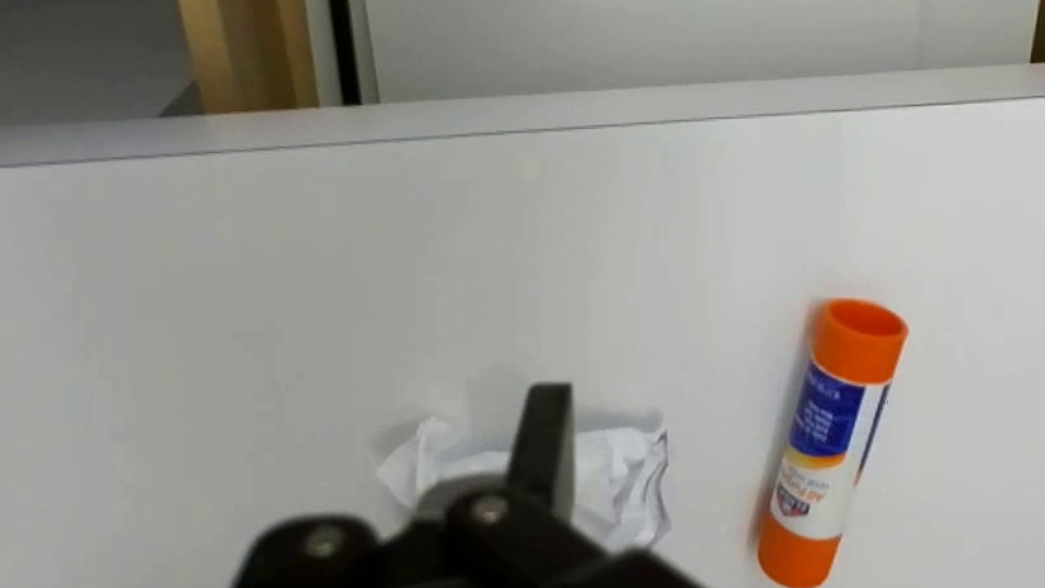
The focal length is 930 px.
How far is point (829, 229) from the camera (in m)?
0.29
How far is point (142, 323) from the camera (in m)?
0.27
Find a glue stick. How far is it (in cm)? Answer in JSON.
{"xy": [860, 334], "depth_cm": 28.2}
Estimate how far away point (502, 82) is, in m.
0.38
